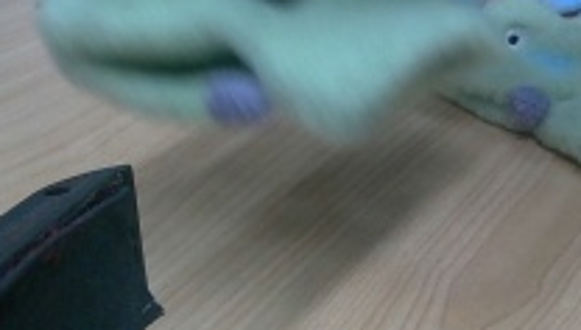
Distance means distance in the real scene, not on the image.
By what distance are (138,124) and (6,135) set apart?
62mm

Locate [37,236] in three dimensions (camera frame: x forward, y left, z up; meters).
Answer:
(0.072, 0.028, -0.008)

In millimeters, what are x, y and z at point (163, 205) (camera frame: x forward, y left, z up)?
(226, 45, -15)

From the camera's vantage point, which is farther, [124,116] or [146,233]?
[124,116]

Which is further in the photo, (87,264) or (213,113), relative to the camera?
(213,113)

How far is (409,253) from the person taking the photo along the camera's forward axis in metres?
0.182

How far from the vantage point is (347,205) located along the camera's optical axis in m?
0.206

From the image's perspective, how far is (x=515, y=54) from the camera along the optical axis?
0.227 m

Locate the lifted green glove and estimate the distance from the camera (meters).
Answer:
(252, 32), 0.146 meters

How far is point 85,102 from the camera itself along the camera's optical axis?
30.8 centimetres

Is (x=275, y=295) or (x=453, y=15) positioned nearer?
(x=453, y=15)

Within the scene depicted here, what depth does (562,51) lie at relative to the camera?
0.224 m

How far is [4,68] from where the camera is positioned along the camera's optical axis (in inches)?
14.26

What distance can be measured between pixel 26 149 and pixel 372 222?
16.4 cm

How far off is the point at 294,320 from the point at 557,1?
9.15 inches

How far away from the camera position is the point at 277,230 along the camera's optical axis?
0.662 feet

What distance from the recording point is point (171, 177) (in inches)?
9.44

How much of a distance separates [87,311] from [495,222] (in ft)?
0.457
